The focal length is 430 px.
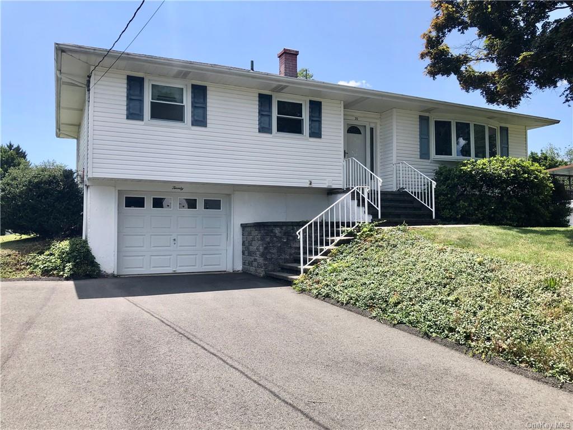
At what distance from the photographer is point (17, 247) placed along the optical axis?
462 inches

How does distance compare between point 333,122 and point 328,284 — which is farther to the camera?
point 333,122

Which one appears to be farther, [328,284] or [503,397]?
[328,284]

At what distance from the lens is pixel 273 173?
1155 cm

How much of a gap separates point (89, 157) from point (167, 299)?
4.29 meters

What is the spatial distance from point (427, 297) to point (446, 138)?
388 inches

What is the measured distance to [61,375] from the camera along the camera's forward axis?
402 cm

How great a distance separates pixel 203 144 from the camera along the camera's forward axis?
1082 centimetres

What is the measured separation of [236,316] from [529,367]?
3.89m

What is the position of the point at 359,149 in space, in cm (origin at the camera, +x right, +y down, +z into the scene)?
(241, -217, 1414)

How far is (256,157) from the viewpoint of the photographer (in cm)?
1137

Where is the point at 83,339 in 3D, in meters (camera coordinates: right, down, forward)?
(-2.47, 1.50, 5.20)

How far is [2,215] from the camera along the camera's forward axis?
1236 cm

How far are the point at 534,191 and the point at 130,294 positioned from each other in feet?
34.2

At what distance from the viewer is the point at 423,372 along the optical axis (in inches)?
167

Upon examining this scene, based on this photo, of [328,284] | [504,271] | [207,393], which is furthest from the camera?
[328,284]

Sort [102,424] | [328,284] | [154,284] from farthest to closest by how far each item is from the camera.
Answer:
1. [154,284]
2. [328,284]
3. [102,424]

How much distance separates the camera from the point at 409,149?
1381cm

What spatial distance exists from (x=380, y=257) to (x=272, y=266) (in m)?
3.32

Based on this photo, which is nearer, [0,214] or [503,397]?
[503,397]

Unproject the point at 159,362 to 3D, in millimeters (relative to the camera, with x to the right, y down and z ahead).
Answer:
(-1300, 1506, 4379)

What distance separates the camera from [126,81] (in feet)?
33.4

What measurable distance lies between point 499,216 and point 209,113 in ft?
26.3
